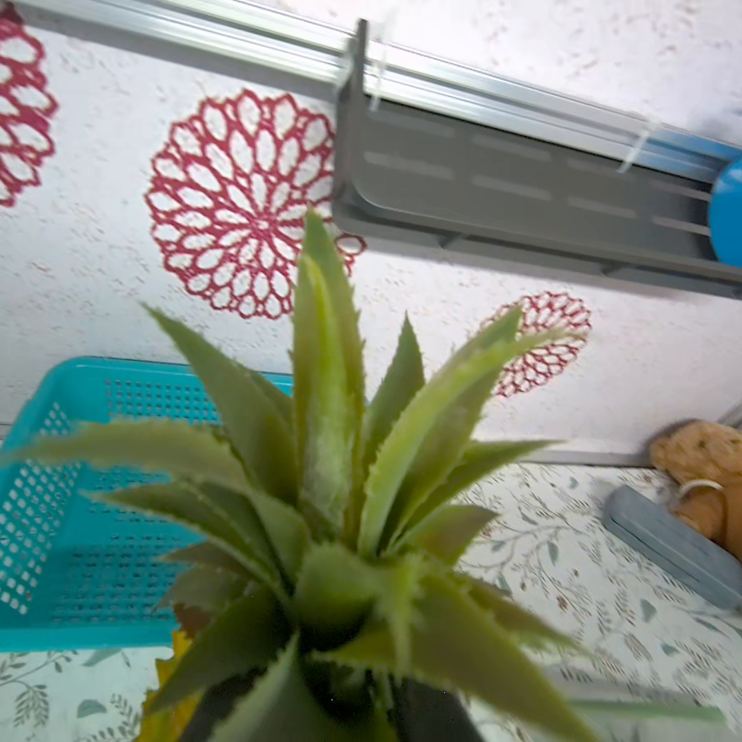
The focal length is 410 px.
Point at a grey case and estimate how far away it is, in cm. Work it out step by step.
Location: (640, 521)
Endpoints: (663, 568), (690, 528)
Size in pixels = sqrt((690 - 663)^2 + (568 - 528)^2) = 48 px
Actual size ≈ 6.5 cm
Depth = focal length * actual size / size in pixels = 410 * 6.5 / 48 = 55.5 cm
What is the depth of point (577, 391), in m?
0.608
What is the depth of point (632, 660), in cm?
45.5
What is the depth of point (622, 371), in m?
0.590
